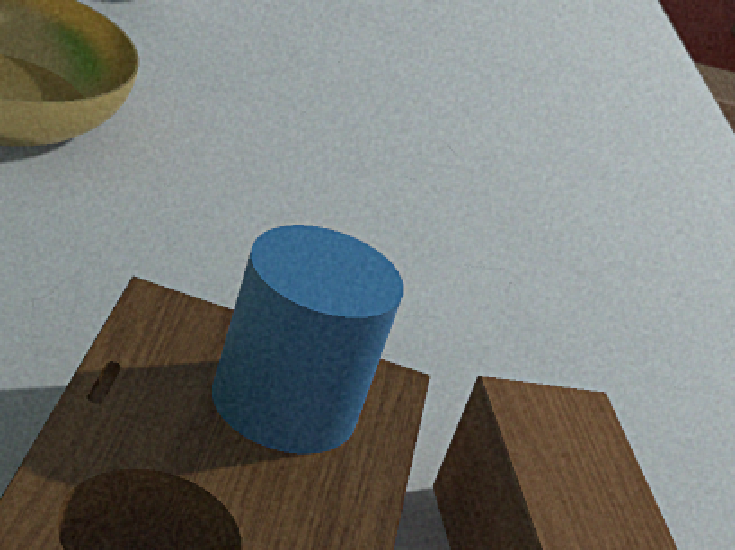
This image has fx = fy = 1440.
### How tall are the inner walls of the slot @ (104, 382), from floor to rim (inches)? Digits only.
0.2

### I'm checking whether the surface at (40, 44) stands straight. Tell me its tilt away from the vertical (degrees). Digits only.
43

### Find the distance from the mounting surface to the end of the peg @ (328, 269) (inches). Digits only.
2.0

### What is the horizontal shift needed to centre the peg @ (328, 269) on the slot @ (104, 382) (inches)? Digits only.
2.2

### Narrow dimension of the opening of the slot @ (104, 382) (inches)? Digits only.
0.2

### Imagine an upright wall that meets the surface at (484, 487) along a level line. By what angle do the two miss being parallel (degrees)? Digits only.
0

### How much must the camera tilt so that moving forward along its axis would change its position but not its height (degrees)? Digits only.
31

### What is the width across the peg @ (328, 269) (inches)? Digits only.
1.8

